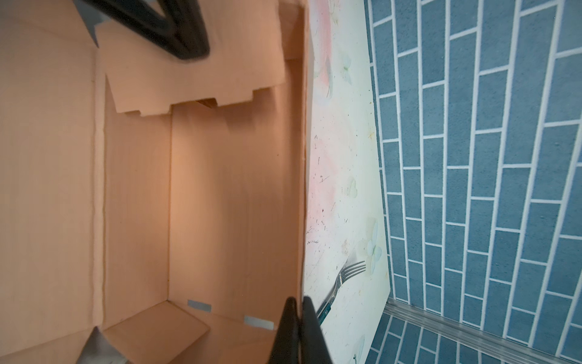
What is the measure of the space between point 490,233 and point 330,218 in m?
0.373

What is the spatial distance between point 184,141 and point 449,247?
0.594m

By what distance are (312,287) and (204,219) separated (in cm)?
21.3

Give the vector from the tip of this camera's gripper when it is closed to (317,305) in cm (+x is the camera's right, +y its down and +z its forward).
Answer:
(3.4, 11.2, 21.6)

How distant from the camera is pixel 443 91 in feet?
1.275

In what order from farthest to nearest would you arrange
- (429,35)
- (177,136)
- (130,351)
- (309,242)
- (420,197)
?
1. (420,197)
2. (429,35)
3. (309,242)
4. (177,136)
5. (130,351)

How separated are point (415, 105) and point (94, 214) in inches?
19.90

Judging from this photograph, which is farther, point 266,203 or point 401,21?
point 401,21

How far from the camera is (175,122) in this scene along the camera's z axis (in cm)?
14.2

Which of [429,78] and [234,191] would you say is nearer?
[234,191]

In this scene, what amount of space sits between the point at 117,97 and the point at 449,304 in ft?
2.497

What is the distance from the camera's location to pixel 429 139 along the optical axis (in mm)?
432

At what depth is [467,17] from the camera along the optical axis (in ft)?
1.101

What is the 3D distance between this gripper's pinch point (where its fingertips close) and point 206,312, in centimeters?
7.4

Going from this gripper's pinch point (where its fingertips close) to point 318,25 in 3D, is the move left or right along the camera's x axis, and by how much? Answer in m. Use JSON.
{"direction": "right", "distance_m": 0.032}

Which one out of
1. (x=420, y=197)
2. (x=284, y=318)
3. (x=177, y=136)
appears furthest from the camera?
(x=420, y=197)

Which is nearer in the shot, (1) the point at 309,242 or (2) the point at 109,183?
(2) the point at 109,183

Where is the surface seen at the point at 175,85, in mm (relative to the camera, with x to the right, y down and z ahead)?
(-58, -47, 97)

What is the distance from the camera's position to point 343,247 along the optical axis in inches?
14.73

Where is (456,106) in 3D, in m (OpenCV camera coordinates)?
(0.302, -0.149, 0.386)

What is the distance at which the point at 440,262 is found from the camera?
1.727ft

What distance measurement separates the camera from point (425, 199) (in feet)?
1.590

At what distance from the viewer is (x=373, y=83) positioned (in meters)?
0.453

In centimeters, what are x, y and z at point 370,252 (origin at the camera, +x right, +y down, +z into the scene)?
(17.7, 13.7, 48.9)

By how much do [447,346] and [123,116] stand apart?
2.600 feet

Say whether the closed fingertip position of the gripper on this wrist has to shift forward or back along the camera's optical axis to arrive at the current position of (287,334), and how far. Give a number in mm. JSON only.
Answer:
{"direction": "back", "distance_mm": 23}

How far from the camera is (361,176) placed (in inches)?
16.85
